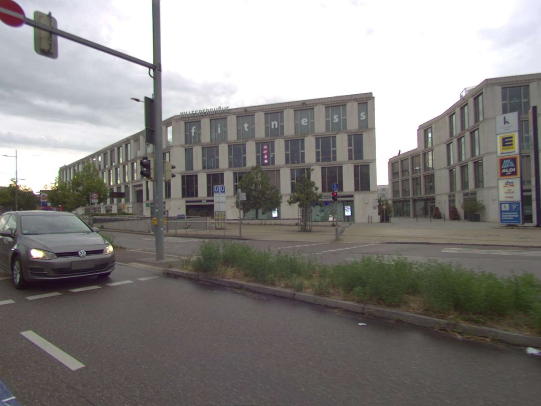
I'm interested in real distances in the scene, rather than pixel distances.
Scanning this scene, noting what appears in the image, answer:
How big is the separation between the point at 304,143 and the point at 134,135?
3364cm

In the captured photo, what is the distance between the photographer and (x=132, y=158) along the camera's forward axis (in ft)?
203

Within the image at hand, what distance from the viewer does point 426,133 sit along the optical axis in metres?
61.0

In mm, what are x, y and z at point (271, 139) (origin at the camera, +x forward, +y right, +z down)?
(47287, 32, -8600)

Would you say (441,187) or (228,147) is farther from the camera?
(441,187)

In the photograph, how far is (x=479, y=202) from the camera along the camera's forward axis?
4288 centimetres

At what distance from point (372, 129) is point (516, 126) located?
53.8 ft

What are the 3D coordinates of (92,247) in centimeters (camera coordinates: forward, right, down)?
(683, -372, 90)

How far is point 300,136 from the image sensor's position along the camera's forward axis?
46257 millimetres

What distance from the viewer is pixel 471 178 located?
45616 mm

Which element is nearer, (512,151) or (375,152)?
(512,151)

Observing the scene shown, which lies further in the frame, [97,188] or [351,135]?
[351,135]

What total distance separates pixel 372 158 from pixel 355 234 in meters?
23.6

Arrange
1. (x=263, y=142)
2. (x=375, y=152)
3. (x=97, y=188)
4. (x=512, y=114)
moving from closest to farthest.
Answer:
1. (x=512, y=114)
2. (x=97, y=188)
3. (x=375, y=152)
4. (x=263, y=142)

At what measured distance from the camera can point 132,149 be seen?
61.8m

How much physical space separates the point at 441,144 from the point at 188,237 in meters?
48.4

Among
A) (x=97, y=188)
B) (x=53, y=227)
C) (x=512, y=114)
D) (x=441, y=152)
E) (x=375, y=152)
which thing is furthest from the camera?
(x=441, y=152)

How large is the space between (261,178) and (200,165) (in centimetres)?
1472

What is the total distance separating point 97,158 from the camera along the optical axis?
76.7 metres

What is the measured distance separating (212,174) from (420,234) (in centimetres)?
3245

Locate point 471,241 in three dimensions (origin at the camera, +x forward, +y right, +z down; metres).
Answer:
(17.86, 10.15, 1.92)

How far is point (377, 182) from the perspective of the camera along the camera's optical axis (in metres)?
43.8

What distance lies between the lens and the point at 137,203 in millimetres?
63465
